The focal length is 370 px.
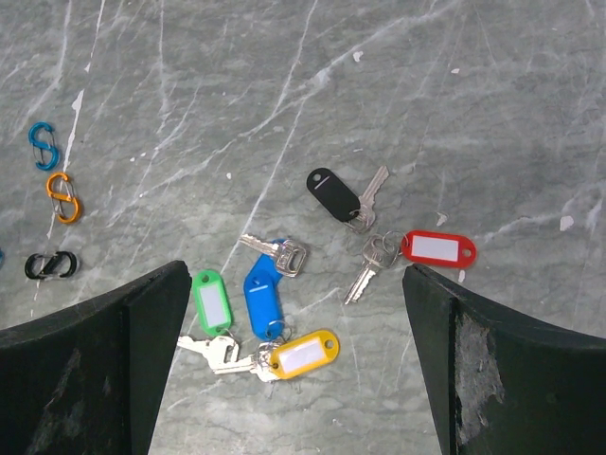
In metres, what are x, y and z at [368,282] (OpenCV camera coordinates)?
(0.041, 0.040, 0.258)

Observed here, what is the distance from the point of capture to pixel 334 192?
27.3cm

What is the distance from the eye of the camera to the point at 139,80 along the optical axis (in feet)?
1.11

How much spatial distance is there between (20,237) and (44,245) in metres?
0.03

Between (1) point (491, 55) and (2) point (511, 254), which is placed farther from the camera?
(1) point (491, 55)

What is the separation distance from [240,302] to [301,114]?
154mm

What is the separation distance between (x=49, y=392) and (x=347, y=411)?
20.9cm

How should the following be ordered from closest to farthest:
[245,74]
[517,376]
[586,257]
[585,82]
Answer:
[517,376] < [586,257] < [585,82] < [245,74]

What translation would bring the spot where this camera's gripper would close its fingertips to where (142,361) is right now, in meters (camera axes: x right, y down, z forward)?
(-0.046, 0.023, -0.042)

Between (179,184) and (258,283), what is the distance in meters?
0.11

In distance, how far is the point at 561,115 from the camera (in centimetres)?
25.6

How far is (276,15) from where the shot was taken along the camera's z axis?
0.32m

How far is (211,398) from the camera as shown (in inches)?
10.31

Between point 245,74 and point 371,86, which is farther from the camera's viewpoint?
point 245,74

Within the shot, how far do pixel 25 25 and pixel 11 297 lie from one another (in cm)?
28.2

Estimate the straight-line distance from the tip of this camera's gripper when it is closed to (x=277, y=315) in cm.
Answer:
12.2

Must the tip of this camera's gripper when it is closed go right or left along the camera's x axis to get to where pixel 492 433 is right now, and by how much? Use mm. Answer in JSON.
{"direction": "right", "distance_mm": 42}

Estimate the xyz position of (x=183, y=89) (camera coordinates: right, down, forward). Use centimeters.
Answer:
(-11.2, -11.9, 32.6)

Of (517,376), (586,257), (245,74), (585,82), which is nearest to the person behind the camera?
(517,376)

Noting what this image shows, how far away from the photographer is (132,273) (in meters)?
0.30

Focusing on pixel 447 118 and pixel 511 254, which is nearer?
pixel 511 254

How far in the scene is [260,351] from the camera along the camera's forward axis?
25.8 centimetres

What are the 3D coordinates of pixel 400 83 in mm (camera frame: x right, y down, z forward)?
(69, -108, 286)

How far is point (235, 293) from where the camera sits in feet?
0.90

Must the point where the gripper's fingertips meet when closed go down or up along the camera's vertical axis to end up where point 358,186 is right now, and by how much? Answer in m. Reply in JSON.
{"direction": "up", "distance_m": 0.045}

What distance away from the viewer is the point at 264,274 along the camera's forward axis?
10.66 inches

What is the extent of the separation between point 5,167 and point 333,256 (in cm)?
32.6
